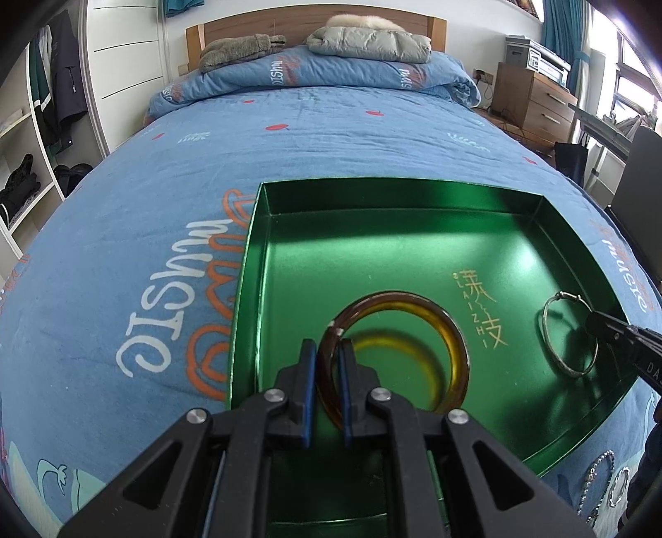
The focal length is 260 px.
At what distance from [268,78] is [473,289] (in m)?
1.105

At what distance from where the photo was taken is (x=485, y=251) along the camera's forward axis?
0.181 metres

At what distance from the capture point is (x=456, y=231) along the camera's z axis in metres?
0.195

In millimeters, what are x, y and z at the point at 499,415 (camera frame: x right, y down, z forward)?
(96, 76, 102)

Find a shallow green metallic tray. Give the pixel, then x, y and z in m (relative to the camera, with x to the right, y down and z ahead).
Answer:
(265,195), at (-0.049, -0.066, 0.188)

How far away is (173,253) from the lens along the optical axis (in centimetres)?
18.4

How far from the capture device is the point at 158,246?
0.191 metres

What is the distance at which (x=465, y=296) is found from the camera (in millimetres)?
153

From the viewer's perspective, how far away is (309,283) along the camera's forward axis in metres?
0.162

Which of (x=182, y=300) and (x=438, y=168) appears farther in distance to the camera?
(x=438, y=168)

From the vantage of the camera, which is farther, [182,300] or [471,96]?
[471,96]

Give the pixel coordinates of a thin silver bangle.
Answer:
(550, 306)

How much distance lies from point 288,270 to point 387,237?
78 millimetres

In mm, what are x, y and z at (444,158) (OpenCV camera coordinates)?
(178, -183, 327)

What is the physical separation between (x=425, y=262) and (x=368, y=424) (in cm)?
13.2

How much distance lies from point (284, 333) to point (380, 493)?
0.326 ft

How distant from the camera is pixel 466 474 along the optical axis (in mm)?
41

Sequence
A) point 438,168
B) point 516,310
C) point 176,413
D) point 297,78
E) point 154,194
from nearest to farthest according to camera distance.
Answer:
1. point 176,413
2. point 516,310
3. point 154,194
4. point 438,168
5. point 297,78

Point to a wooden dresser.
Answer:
[534,95]

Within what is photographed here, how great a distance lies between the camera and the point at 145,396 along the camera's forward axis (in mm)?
110

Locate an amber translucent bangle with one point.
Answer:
[455, 331]
